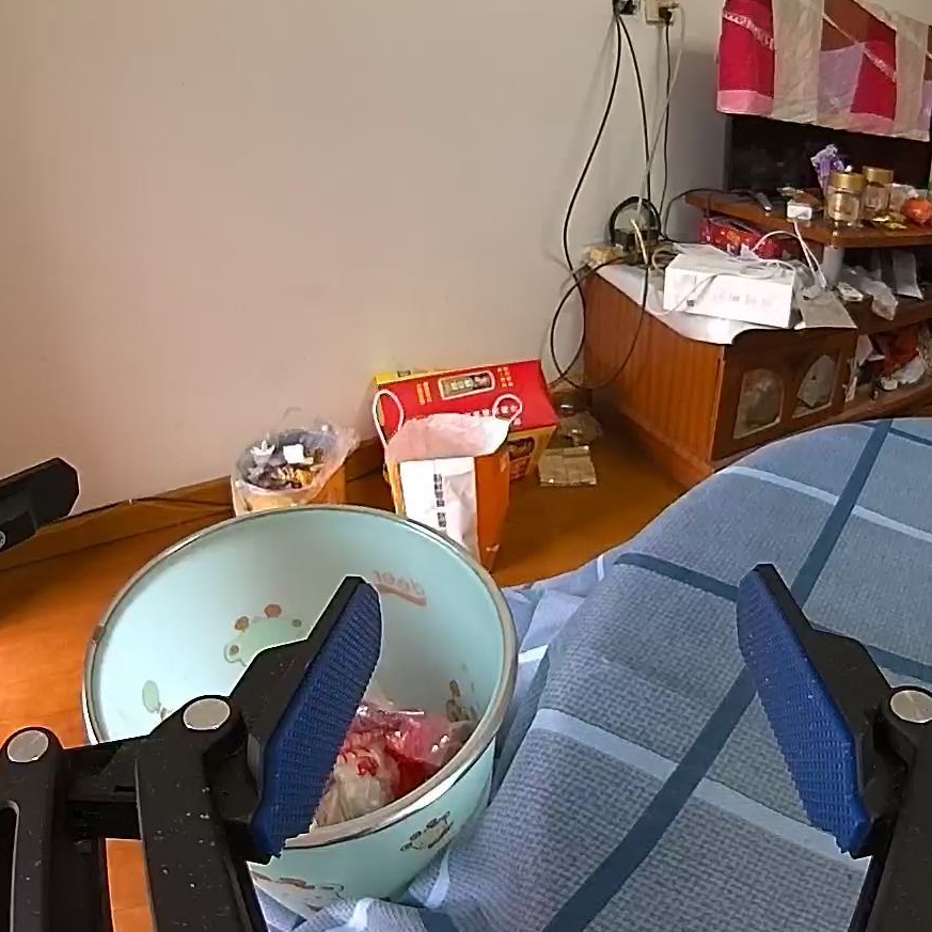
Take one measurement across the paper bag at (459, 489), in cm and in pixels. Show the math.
True span ≈ 20.8 cm
Opposite edges: (392, 487), (508, 492)
Span in pixels = sqrt((508 - 392)^2 + (492 - 487)^2) = 116 px
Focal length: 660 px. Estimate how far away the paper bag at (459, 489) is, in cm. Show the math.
Distance from the camera = focal length * true span / span in pixels = 660 * 20.8 / 116 = 118.3 cm
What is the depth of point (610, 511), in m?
1.360
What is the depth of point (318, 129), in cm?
114.5
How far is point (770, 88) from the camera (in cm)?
134.0
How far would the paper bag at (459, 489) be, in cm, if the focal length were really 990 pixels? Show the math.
Distance from the camera = focal length * true span / span in pixels = 990 * 20.8 / 116 = 177.5 cm
